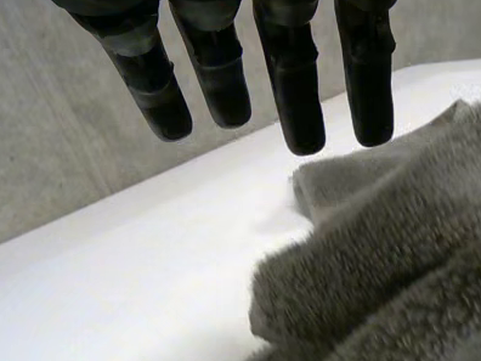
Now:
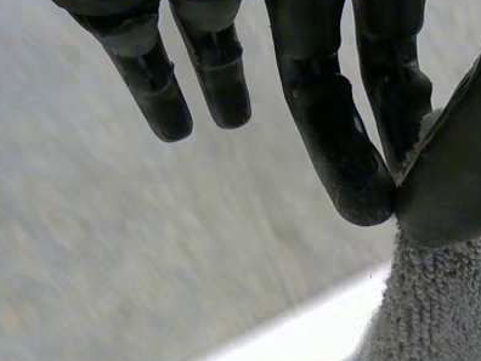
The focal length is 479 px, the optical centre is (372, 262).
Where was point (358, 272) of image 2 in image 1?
[180, 159]
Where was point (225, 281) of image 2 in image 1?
[12, 162]
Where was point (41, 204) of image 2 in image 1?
out of view
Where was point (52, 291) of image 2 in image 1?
out of view
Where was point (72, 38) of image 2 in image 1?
out of view
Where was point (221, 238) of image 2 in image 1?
[0, 112]
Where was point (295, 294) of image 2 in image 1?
[105, 180]
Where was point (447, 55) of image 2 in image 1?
out of view
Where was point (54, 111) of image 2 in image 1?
out of view
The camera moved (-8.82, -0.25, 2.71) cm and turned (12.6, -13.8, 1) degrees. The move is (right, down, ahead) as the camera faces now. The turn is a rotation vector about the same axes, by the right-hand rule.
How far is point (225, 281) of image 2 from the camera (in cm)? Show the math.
In image 1: (12, 162)
Lens distortion: too large to triangulate
Depth ≈ 64.8 cm
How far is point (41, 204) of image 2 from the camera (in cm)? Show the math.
In image 1: out of view, so can't triangulate
Depth ≈ 53.8 cm
